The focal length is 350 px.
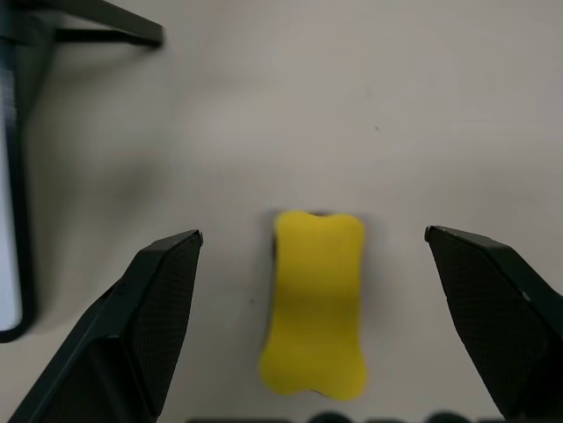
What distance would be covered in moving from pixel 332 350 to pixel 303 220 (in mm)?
53

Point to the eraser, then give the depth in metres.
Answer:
[318, 300], 0.138 metres

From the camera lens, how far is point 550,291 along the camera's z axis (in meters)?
0.07

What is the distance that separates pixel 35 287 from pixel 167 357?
0.284 feet

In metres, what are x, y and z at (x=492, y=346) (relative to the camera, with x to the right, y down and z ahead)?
(0.046, 0.029, 0.073)

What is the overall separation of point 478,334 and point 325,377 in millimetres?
66

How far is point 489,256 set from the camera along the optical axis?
0.245ft

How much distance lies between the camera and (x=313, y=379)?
0.418ft

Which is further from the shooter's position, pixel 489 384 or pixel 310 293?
pixel 310 293

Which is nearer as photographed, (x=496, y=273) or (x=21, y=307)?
(x=496, y=273)

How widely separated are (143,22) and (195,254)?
0.13 meters

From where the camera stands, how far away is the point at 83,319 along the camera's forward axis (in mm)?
61

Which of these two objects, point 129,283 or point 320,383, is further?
point 320,383

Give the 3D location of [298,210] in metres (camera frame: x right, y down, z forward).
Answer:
(0.010, 0.000, 0.158)

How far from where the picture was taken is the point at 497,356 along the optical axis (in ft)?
0.23

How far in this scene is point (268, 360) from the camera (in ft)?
0.42

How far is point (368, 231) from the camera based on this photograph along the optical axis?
0.510ft

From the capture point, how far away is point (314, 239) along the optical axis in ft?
0.48
